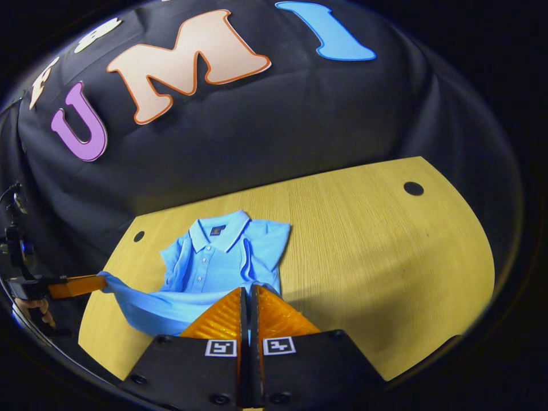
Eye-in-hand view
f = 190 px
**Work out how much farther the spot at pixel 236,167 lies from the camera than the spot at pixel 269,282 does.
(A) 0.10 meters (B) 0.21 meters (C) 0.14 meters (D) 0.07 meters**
B

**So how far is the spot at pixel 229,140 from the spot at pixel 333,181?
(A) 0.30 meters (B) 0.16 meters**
A

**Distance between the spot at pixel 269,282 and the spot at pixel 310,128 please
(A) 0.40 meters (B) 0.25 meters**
A

